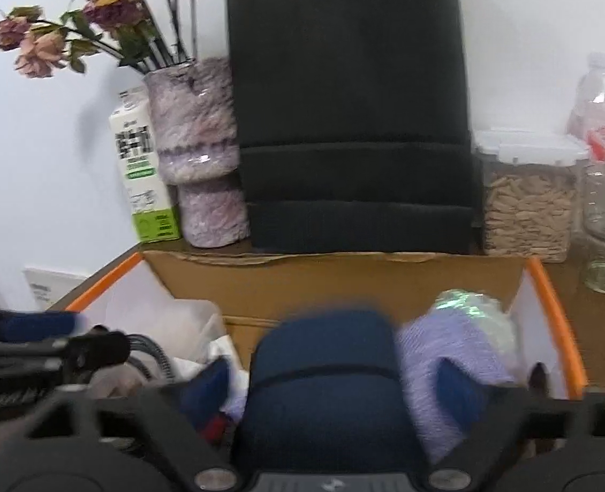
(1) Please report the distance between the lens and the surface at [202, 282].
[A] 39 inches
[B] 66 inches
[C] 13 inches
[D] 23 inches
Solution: C
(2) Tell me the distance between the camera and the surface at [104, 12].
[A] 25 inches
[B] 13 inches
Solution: B
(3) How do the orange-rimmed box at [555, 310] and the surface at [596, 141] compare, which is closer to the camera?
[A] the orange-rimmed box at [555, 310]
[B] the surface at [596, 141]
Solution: A
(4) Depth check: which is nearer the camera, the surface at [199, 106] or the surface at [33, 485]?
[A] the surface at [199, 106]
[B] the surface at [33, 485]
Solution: B
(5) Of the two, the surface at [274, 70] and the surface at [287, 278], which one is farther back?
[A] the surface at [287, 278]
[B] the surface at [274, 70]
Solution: B
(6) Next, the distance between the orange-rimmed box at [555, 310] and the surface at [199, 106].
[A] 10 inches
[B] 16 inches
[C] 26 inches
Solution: B
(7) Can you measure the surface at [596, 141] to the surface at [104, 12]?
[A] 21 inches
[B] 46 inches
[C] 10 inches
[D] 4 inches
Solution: A
